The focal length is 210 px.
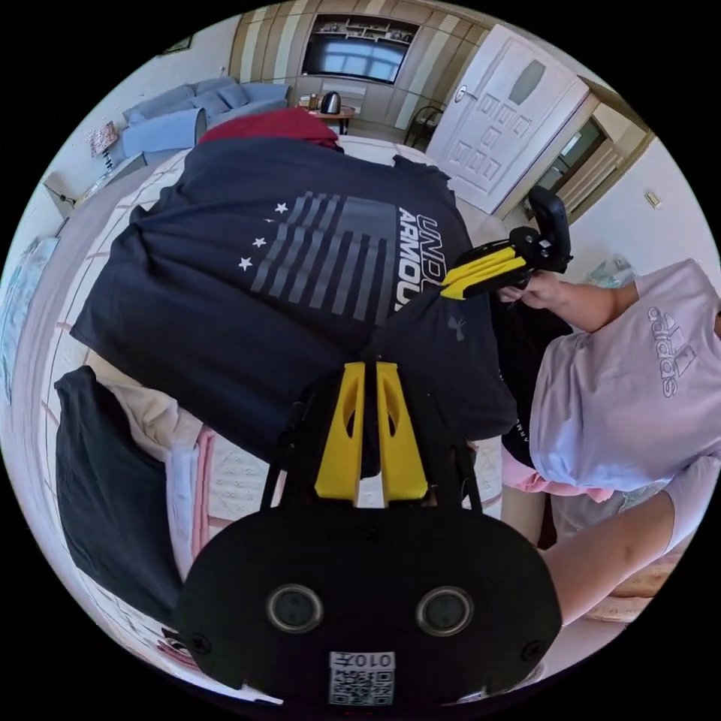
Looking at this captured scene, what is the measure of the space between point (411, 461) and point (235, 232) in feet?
1.18

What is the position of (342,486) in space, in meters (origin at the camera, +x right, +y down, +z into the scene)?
(-0.006, 0.039, 0.063)

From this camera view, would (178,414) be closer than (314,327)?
Yes

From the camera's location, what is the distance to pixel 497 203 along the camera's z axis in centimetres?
145.7

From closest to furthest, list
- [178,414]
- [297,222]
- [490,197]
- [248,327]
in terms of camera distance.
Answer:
1. [178,414]
2. [248,327]
3. [297,222]
4. [490,197]

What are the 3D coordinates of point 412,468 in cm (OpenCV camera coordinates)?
(1.8, 3.5, 6.8)

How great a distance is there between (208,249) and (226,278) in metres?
0.07

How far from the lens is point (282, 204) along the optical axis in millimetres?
273

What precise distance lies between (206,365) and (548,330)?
2.241ft

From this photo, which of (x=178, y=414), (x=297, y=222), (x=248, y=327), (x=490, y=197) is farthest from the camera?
(x=490, y=197)

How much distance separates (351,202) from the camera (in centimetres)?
30.6

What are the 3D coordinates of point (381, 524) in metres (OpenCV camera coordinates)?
(0.005, 0.042, 0.048)

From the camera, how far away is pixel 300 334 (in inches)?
8.70

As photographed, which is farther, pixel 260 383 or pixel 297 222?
pixel 297 222

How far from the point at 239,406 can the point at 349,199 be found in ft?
1.23

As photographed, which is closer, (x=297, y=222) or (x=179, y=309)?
(x=179, y=309)

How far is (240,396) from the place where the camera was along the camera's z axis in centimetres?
18.3

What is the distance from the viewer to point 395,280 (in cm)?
27.5

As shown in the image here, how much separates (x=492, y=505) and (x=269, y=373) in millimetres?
338

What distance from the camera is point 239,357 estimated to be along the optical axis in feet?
0.65

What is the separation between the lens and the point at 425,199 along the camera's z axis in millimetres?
362

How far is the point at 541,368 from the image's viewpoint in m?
0.36

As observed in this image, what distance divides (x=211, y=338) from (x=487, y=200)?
249.0cm
